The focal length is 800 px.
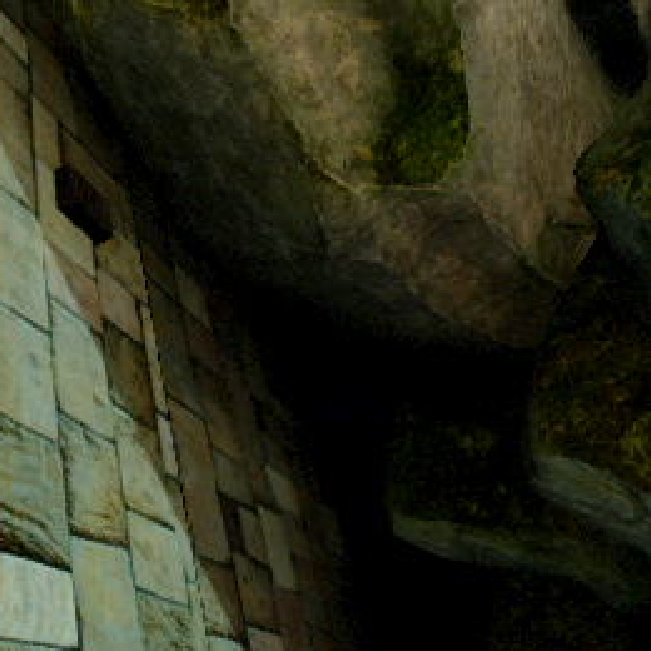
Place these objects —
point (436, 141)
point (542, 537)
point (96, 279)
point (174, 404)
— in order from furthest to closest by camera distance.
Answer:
1. point (542, 537)
2. point (174, 404)
3. point (96, 279)
4. point (436, 141)

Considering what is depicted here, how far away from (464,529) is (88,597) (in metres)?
3.58

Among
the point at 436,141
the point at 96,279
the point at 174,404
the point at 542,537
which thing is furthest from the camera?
the point at 542,537

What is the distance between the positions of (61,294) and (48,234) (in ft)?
1.39

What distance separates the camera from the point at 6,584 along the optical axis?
3173mm

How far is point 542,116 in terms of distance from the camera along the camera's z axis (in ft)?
18.7

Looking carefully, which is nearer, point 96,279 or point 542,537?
point 96,279

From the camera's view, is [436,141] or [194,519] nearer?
[436,141]

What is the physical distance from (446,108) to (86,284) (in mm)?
2453

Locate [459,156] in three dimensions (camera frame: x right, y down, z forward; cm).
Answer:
(73, -99, 476)

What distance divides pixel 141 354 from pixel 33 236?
1.24 meters

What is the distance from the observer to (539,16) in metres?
5.76

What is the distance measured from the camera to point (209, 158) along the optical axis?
5025 mm

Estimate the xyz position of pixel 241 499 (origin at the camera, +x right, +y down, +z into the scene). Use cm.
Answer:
(-68, 130, 617)

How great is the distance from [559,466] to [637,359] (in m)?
0.85

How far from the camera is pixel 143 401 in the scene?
16.9 ft

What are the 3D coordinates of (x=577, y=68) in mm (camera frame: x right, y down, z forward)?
(1884, -2017, 6561)

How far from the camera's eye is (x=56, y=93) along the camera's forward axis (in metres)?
5.68

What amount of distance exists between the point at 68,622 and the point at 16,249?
1.97 metres

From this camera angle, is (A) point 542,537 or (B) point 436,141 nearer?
(B) point 436,141

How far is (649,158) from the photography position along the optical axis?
182 inches

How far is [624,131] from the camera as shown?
5003mm

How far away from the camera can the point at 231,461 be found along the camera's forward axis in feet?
20.6
